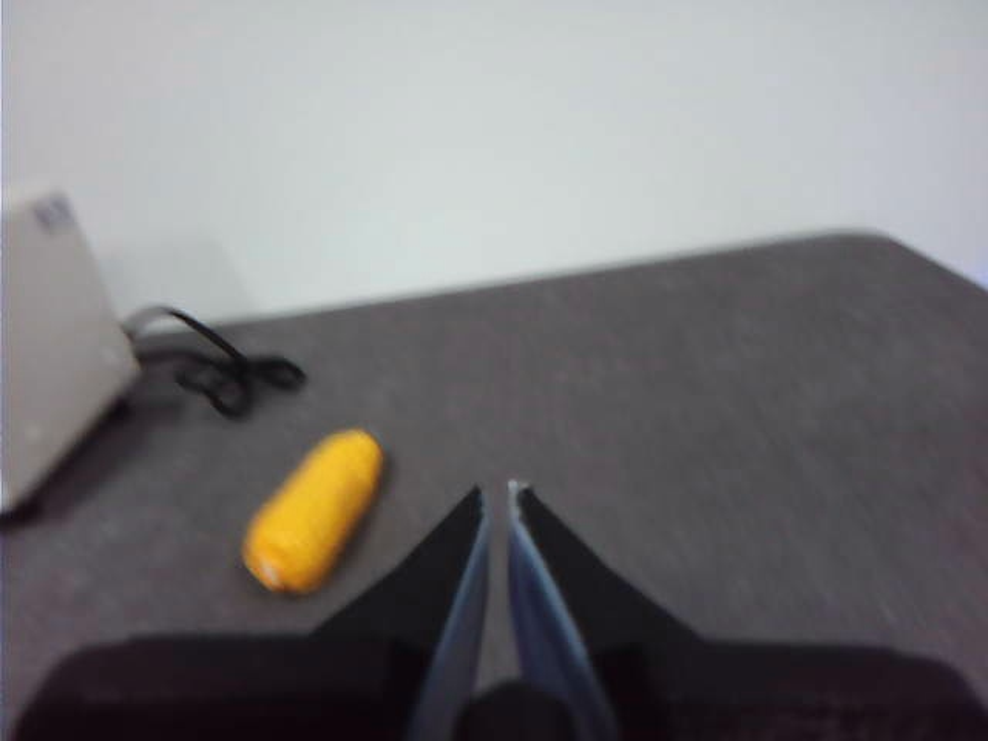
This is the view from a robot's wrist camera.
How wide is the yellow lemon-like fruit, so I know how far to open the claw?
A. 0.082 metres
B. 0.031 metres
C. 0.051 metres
C

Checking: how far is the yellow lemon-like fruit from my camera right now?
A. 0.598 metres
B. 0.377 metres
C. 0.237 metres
B

